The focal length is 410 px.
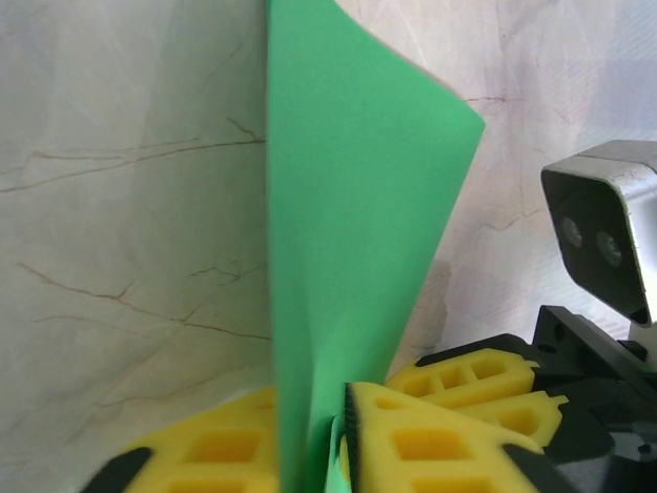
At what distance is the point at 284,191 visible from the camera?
3.58 inches

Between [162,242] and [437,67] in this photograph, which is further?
[437,67]

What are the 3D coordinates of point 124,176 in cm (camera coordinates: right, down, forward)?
(-3.4, -1.2, 6.8)

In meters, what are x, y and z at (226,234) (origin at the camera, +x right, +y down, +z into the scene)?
(-0.021, -0.002, 0.085)

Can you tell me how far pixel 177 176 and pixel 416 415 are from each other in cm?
6.0

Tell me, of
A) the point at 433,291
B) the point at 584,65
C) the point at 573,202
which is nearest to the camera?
the point at 573,202

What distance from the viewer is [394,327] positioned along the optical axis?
0.135 metres

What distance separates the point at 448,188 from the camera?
13.2cm

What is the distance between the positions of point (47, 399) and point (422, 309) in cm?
11.1

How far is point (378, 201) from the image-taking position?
111 mm

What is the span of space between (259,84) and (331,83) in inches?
0.72

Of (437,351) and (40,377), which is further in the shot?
(437,351)

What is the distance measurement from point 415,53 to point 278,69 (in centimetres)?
4.2

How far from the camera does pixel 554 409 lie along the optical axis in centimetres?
11.0

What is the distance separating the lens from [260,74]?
0.259ft

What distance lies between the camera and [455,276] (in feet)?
0.506

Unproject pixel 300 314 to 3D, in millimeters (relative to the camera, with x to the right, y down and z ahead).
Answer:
(-7, 17, 103)

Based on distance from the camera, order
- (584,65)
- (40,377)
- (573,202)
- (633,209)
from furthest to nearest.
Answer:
(584,65)
(573,202)
(633,209)
(40,377)

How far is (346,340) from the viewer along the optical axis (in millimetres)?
116

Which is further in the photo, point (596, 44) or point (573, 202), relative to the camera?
point (596, 44)

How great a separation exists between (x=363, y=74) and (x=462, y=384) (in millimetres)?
100

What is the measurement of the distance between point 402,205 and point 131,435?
8.7 cm

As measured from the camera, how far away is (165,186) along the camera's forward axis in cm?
7.3
